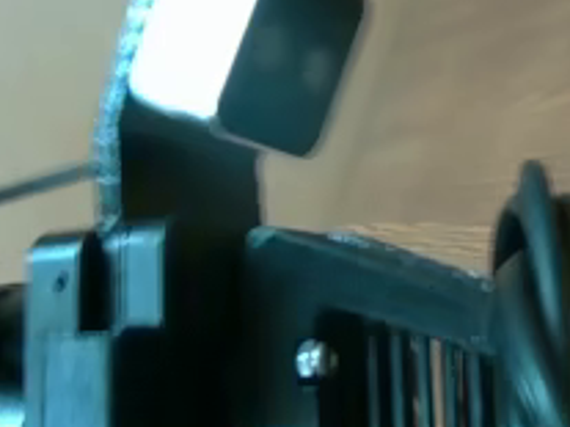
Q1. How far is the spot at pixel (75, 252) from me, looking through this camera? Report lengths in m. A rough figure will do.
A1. I'd say 0.16 meters.

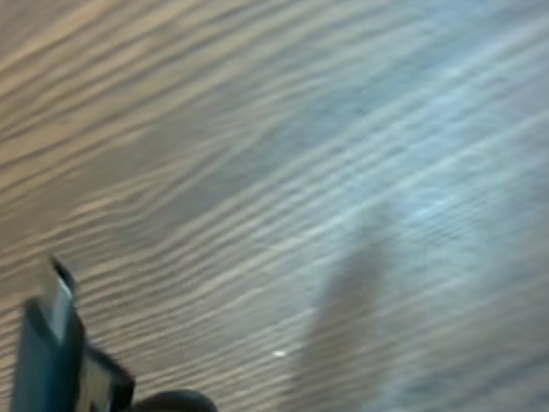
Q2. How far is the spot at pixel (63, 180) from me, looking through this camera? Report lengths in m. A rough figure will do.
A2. I'd say 0.23 meters.

